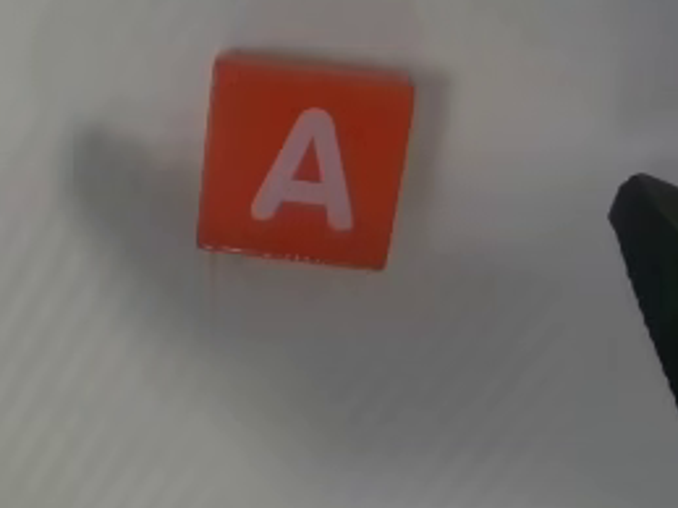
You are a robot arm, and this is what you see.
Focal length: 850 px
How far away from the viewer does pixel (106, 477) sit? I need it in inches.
6.3

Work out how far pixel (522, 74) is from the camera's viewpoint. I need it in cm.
14.2

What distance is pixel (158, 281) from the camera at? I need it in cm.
14.9

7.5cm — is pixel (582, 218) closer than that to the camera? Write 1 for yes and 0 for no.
0

